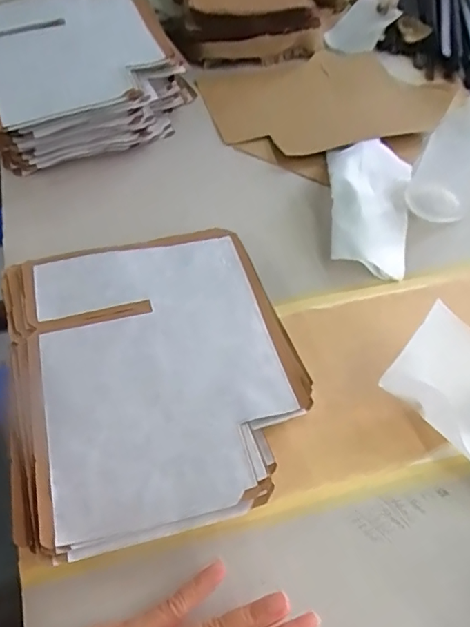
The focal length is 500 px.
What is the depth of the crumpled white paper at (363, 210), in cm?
50.7
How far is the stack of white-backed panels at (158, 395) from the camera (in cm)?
39.0
